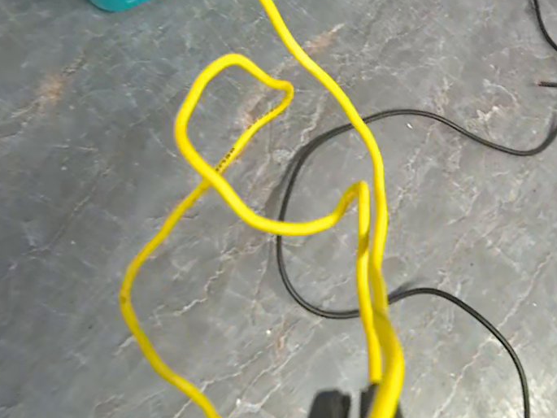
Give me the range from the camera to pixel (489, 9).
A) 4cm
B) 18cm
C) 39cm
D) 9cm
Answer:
C
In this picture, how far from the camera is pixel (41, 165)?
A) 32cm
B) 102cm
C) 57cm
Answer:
A
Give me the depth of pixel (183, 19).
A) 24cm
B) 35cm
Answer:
B
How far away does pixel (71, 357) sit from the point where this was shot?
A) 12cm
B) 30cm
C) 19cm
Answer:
B
